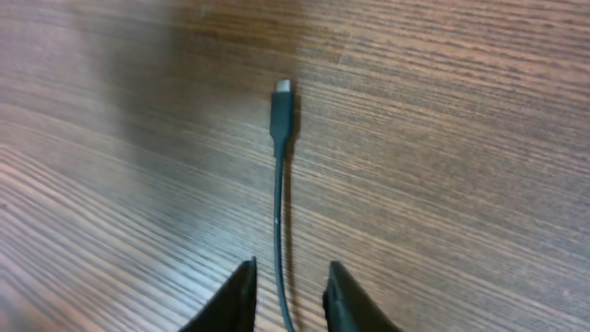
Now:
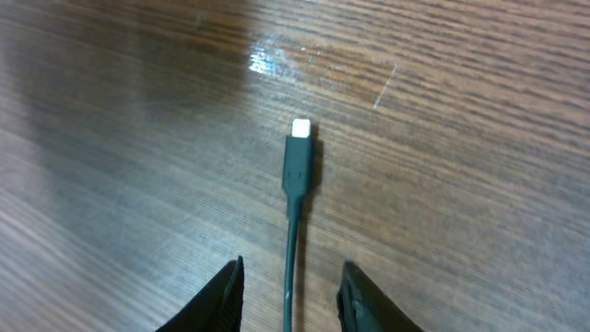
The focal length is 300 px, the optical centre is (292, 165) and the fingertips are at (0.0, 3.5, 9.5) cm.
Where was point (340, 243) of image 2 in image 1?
[318, 176]
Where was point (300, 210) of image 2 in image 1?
[285, 152]
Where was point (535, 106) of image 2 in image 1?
[454, 53]
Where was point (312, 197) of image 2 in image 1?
[293, 141]
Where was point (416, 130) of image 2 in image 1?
[370, 80]
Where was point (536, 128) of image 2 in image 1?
[456, 70]
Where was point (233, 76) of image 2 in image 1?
[231, 53]
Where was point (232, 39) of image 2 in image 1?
[229, 24]
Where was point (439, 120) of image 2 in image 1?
[386, 70]
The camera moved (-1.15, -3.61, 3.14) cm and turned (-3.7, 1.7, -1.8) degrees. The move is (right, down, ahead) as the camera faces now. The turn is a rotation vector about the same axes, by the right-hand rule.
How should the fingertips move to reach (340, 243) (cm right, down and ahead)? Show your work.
Same point in image 1: (318, 176)
Lens distortion: small
Corrected for the turn = (318, 176) rotated by (3.7, -1.7, 1.8) degrees = (309, 157)
Parallax in y = 157 − 243 = -86 px
Pixels from centre = 157 − 165 = -8 px
Depth = (focal length × move down − pixels from centre × move ahead) / parallax = (300 × (-3.61) − (-8) × 3.14) / (-86) = (-1083 − (-25.12)) / (-86) = -1057.88 / (-86) = 12.3 cm
Right of the camera = (x − centre x) × depth / focal length = (340 − 292) × 12.3 / 300 = 2.0 cm
Down from the camera = (y − centre y) × depth / focal length = (243 − 165) × 12.3 / 300 = 3.2 cm
Offset = (right, down, depth) − fingertips = (2.0, 3.2, 12.3) − (0.0, 3.5, 9.5) = (2.0, -0.3, 2.8) cm
Between the fingers? no
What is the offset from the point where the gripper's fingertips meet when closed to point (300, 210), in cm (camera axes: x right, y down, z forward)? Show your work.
Same point in image 1: (285, 152)
Lens distortion: small
Corrected for the turn = (285, 152) rotated by (3.7, -1.7, 1.8) degrees = (277, 132)
Parallax in y = 132 − 210 = -78 px
Pixels from centre = 132 − 165 = -33 px
Depth = (focal length × move down − pixels from centre × move ahead) / parallax = (300 × (-3.61) − (-33) × 3.14) / (-78) = (-1083 − (-103.62)) / (-78) = -979.38 / (-78) = 12.6 cm
Right of the camera = (x − centre x) × depth / focal length = (300 − 292) × 12.6 / 300 = 0.3 cm
Down from the camera = (y − centre y) × depth / focal length = (210 − 165) × 12.6 / 300 = 1.9 cm
Offset = (right, down, depth) − fingertips = (0.3, 1.9, 12.6) − (0.0, 3.5, 9.5) = (0.3, -1.6, 3.1) cm
Between the fingers? no
